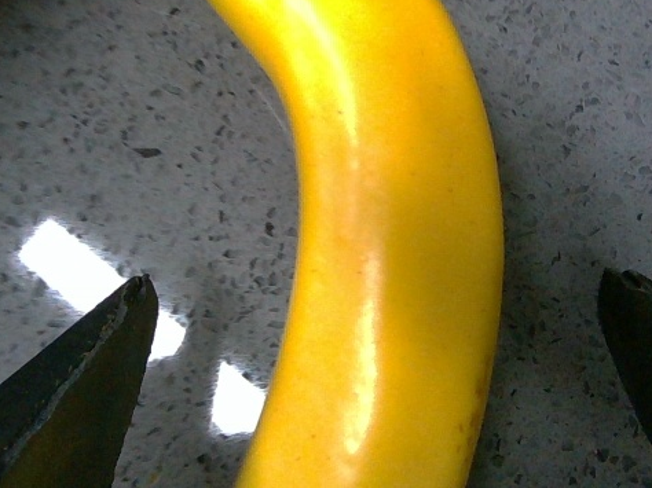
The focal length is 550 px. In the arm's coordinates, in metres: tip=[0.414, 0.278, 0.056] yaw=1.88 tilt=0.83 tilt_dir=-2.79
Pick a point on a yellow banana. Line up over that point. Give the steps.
Yellow banana: at (358, 172)
Where the gripper would land: (360, 287)
Offset right in the image ≈ -0.001 m
Offset up in the image ≈ 0.018 m
Image right, in the arm's axes = (cos(yaw), sin(yaw)) = (cos(1.88), sin(1.88)) = (-0.304, 0.953)
Image up, in the arm's axes = (-sin(yaw), cos(yaw)) = (-0.953, -0.304)
Move = offset right × image right + offset up × image up = -0.001 × (-0.304, 0.953) + 0.018 × (-0.953, -0.304) = (-0.017, -0.006) m
New position = tip + move = (0.414, 0.278) + (-0.017, -0.006) = (0.397, 0.272) m
Distance to move = √((-0.017)² + (-0.006)²) = 0.018 m
Lined up before the move (within 0.02 m)? 0.018 < 0.02, so yes
